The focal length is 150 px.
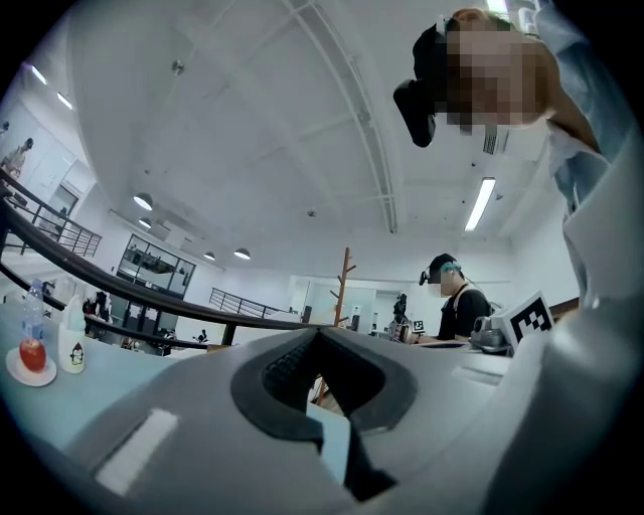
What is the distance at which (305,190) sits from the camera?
329.9cm

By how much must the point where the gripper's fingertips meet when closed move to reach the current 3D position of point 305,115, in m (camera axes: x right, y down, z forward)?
(-0.209, -2.115, 1.678)

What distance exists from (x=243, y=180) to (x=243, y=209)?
111.3 cm

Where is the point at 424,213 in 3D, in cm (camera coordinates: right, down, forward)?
(237.7, -91.1, 298.7)

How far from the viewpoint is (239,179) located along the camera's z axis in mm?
3203

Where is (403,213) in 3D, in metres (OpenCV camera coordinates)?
(1.862, -0.893, 3.067)

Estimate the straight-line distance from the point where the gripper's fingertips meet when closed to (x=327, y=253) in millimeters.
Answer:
4239

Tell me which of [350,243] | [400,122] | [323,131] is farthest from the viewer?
[350,243]

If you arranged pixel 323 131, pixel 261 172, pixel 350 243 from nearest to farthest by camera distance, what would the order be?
pixel 323 131, pixel 261 172, pixel 350 243

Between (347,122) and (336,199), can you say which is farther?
(336,199)

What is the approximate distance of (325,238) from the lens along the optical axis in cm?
454.5

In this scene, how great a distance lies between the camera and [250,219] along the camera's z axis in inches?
179.42

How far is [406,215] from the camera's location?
3.158 m

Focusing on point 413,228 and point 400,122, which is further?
point 413,228

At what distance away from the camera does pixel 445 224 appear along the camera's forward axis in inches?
119.88

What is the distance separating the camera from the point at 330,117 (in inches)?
69.39

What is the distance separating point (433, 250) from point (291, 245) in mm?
4116

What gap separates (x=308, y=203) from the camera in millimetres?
3694

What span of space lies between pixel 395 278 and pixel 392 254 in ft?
1.920

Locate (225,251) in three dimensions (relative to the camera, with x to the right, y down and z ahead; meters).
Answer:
(-4.266, -0.088, 6.353)

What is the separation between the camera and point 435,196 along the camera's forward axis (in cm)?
247.4

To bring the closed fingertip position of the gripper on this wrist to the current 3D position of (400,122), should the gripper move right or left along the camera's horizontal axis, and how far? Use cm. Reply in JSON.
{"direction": "right", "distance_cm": 110.7}

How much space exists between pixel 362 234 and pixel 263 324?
141.10 inches

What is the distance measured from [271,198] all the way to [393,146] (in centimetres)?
305.8

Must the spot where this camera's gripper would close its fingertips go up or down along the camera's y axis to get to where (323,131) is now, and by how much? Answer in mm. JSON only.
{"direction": "up", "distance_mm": 1972}

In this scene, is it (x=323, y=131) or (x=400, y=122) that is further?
(x=323, y=131)

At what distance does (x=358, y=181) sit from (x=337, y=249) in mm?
1999
